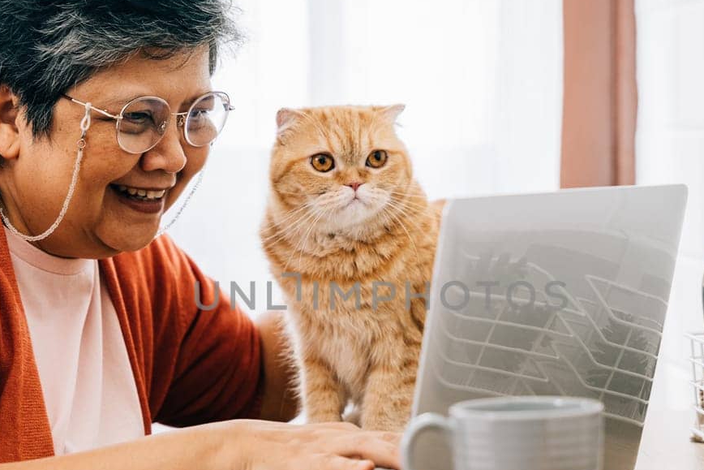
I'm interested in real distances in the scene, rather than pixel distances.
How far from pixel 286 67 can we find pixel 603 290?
135 cm

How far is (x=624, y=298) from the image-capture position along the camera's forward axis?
998mm

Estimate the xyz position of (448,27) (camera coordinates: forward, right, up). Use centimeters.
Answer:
(224, 19, 40)

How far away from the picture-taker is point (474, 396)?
91 centimetres

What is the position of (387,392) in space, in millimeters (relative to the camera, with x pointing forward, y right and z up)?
(1333, 42, -186)

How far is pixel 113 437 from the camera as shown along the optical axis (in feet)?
4.77

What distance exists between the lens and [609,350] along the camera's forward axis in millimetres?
1009

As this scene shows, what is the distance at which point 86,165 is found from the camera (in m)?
1.32

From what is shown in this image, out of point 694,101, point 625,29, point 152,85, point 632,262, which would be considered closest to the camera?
point 632,262

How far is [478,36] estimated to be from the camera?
2246 millimetres

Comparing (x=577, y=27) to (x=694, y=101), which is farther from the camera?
(x=577, y=27)

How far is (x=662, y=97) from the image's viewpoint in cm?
200

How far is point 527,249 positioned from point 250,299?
3.93 ft

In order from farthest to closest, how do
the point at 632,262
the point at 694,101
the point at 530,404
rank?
the point at 694,101, the point at 632,262, the point at 530,404

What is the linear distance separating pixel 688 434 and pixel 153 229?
0.69m

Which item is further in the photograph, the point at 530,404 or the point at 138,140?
the point at 138,140

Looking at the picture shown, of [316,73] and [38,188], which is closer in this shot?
[38,188]

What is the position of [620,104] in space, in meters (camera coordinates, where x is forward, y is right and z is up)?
(2.23, 0.52, 0.25)

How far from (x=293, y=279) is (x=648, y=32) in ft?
3.20

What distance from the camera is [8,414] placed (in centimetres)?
121

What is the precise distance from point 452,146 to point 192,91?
3.23 feet

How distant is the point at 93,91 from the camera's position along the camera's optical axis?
1294 millimetres

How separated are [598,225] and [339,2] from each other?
1.37 meters
